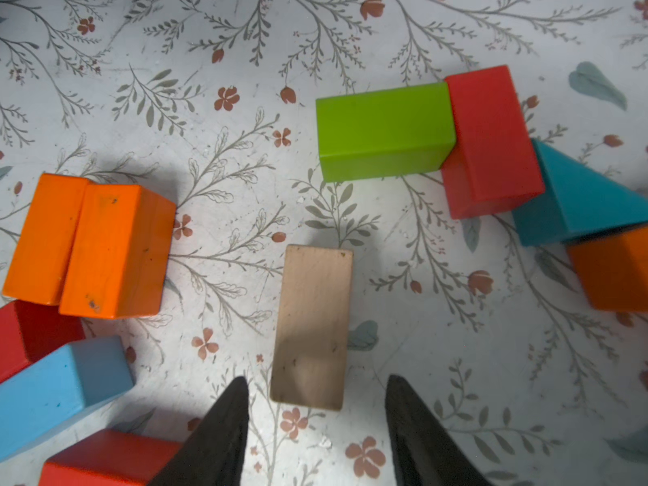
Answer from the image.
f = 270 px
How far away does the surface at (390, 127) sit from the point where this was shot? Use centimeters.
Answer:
Approximately 12.2 cm
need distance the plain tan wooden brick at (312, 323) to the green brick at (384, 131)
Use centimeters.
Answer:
Approximately 8.4 cm
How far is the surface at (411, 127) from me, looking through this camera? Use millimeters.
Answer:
Approximately 121 mm
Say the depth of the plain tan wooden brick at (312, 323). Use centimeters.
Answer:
Approximately 11.2 cm
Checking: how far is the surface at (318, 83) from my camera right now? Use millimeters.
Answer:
Approximately 163 mm
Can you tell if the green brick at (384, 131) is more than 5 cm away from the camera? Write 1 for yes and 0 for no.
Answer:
1
